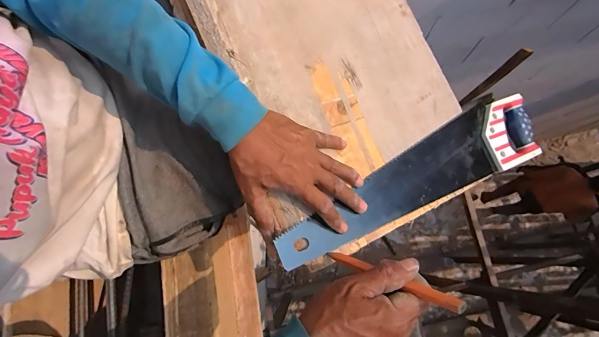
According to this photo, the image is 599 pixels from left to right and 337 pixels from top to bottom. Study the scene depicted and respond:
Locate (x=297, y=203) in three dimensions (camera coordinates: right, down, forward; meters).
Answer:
(-0.002, 0.039, 0.372)

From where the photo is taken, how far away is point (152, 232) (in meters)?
0.410

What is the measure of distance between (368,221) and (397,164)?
10.0 centimetres

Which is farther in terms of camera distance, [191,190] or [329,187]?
[191,190]

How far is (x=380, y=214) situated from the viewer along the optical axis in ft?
1.349

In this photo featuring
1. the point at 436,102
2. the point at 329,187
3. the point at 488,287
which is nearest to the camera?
the point at 329,187

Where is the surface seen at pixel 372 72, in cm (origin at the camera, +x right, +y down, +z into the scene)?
(10.6, -13.9, 48.6)

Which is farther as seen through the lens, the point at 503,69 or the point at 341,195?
the point at 503,69

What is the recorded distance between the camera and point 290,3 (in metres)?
0.471

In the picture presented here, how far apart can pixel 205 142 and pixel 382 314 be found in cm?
29.0

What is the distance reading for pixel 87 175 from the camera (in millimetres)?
354

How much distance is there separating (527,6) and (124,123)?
1.527 m

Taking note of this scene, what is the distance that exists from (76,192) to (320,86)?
30.7 centimetres

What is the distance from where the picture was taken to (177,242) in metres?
0.429

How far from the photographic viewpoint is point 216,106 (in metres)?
0.322

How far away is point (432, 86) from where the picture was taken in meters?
0.530

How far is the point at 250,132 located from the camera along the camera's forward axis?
339 mm

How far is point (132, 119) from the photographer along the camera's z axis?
41.2 cm

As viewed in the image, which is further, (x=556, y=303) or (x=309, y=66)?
(x=556, y=303)

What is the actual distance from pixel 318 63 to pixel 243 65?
0.353 ft

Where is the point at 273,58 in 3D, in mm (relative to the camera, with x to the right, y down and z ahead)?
(-33, -140, 426)

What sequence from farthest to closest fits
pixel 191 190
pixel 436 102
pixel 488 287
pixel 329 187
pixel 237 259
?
pixel 488 287 > pixel 237 259 > pixel 436 102 > pixel 191 190 > pixel 329 187

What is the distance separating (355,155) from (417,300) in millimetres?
203
